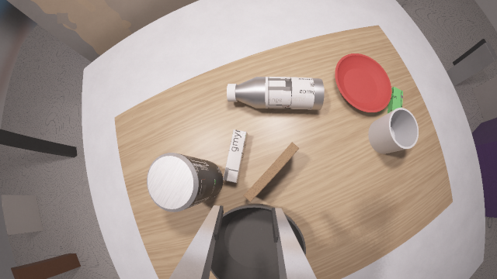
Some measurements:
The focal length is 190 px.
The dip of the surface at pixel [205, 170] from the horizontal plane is 90°.
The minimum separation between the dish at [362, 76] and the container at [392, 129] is 1 centimeter.
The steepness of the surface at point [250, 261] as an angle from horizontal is 0°.
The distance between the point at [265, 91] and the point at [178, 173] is 17 centimeters.
